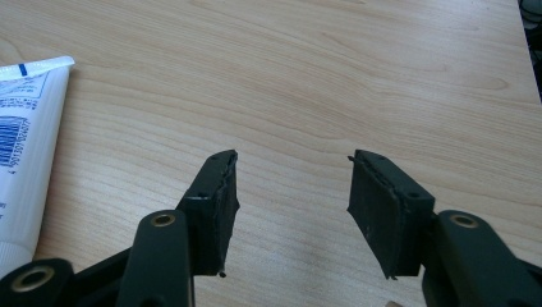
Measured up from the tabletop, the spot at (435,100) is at 0.000 m.
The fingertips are 0.039 m off the tabletop.
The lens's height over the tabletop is 0.139 m.
